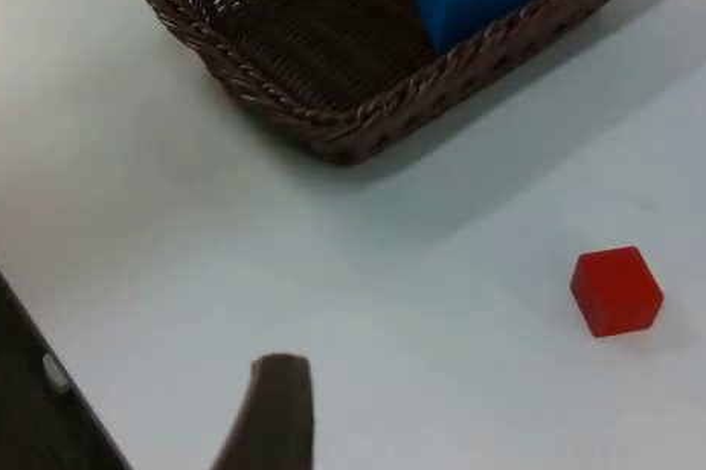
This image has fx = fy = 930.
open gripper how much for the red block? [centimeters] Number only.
3.9
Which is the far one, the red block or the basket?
basket
